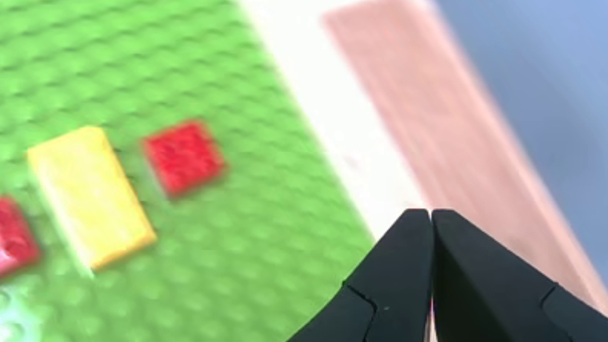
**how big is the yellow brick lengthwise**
Roughly 67 millimeters.

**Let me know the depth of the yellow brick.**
Roughly 300 millimeters.

